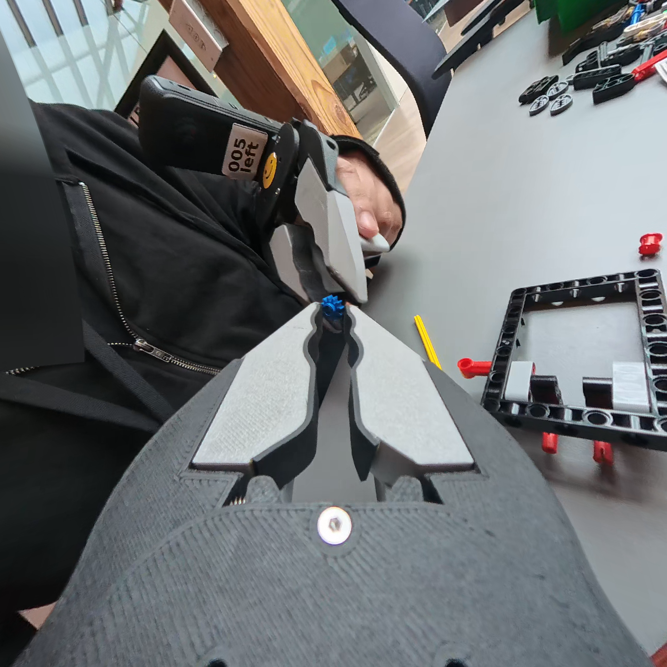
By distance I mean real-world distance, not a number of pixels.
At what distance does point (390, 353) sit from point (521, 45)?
54.9cm

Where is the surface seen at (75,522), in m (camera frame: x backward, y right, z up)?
(-0.186, -0.172, -0.126)

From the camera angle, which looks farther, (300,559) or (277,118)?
(277,118)

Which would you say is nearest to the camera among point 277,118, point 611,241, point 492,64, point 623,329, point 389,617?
point 389,617

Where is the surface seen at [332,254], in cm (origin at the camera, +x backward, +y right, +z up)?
(-14.8, -0.1, 4.2)

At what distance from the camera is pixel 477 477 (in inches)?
2.43

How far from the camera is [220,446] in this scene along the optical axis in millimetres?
67

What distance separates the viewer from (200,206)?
1.004 ft

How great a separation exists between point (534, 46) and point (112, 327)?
580 mm

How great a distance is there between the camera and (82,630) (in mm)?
39

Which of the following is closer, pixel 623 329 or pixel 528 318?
pixel 623 329

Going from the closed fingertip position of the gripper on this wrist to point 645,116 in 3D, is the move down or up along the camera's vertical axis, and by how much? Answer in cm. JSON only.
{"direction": "up", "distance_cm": 12.9}

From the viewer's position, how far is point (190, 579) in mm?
43

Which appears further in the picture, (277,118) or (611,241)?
(277,118)

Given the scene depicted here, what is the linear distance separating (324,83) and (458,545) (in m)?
1.069

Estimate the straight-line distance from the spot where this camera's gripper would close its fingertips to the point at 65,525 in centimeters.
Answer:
22.6

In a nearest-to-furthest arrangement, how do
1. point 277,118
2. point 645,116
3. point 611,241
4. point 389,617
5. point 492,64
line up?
point 389,617 → point 611,241 → point 645,116 → point 492,64 → point 277,118

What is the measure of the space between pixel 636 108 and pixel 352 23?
104.6cm

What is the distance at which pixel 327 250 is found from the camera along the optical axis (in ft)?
0.493

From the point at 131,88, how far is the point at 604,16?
2.483 feet

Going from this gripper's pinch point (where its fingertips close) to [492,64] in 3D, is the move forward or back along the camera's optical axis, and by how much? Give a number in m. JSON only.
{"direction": "forward", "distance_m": 0.262}

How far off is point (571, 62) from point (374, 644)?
456 millimetres

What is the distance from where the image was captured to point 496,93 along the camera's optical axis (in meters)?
0.348

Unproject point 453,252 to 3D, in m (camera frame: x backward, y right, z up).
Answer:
(-0.229, 0.098, 0.067)

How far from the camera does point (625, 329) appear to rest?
0.406 feet

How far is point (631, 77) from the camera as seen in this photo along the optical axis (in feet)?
0.659

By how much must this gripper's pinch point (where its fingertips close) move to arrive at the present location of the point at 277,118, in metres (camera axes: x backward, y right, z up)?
(-0.638, -0.159, 0.594)
